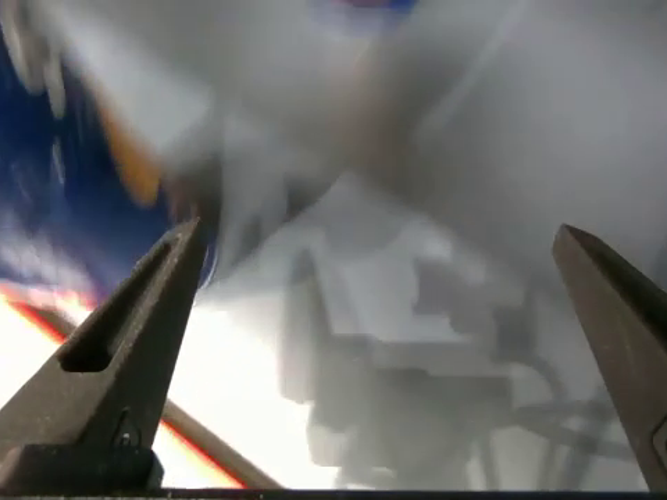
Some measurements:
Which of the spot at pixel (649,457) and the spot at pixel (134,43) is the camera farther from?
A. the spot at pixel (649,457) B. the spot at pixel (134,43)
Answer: B
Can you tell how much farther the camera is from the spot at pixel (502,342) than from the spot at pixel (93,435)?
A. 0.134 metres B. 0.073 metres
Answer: A
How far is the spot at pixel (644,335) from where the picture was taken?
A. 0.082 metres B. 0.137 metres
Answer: A
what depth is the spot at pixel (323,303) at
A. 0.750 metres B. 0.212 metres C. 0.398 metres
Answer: B
